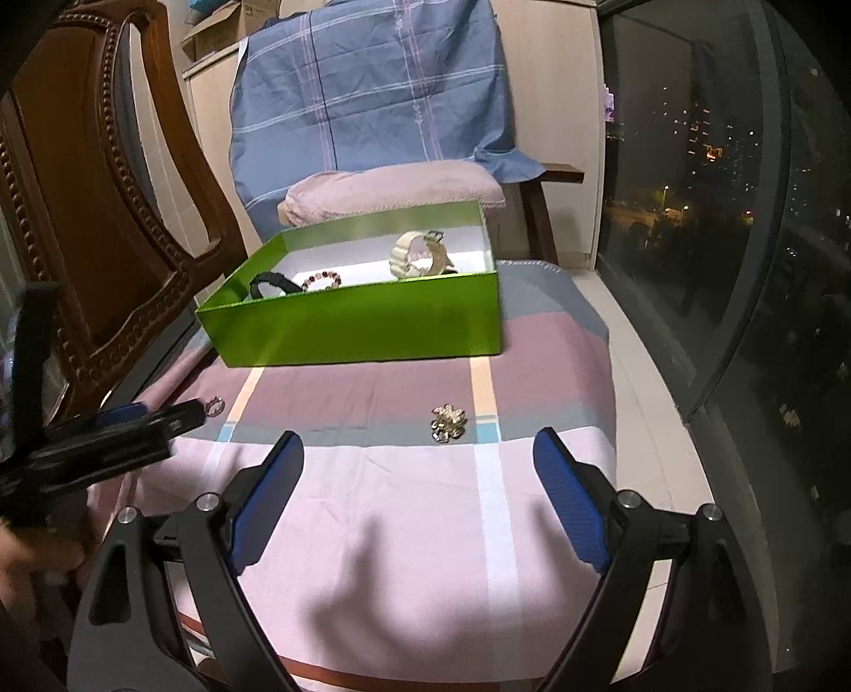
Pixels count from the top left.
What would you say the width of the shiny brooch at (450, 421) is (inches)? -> 0.9
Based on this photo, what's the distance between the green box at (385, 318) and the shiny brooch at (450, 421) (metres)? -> 0.091
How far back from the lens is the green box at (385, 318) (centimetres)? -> 24.3
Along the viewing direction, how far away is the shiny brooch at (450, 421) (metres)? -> 0.203
